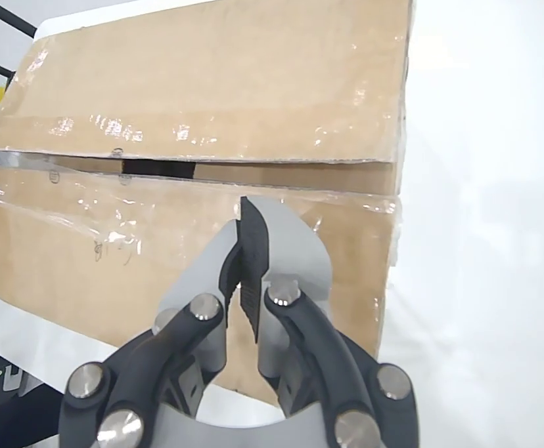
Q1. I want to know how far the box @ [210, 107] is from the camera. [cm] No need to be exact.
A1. 17cm

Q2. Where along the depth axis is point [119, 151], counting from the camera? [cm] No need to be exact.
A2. 18cm

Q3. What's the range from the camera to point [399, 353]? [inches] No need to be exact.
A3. 12in

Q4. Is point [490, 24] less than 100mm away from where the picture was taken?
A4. nope

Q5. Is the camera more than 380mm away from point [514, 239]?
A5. nope

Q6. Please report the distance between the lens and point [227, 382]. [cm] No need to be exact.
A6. 19cm

